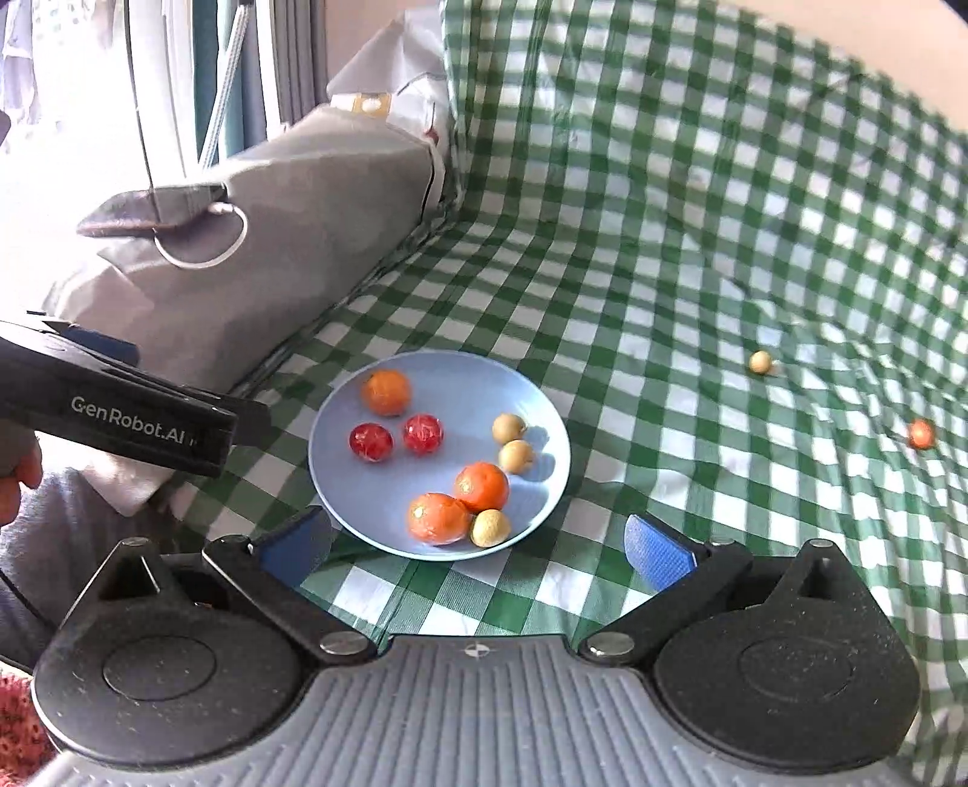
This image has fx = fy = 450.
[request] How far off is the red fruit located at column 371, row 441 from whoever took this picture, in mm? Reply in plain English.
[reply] In this image, the depth of the red fruit located at column 371, row 441 is roughly 328 millimeters.
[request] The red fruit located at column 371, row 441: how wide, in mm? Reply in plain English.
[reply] To grasp the red fruit located at column 371, row 441, the gripper must open about 34 millimeters.
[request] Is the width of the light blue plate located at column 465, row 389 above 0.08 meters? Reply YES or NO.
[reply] YES
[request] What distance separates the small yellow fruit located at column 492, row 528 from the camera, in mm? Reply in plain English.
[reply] The z-distance from the camera to the small yellow fruit located at column 492, row 528 is 285 millimeters.
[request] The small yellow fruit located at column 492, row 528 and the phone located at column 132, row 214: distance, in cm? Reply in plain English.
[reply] In the real scene, the small yellow fruit located at column 492, row 528 and the phone located at column 132, row 214 are separated by 39.8 centimeters, point to point.
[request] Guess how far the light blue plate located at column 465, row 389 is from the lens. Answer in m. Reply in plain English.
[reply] From the lens, the light blue plate located at column 465, row 389 is about 0.391 meters away.
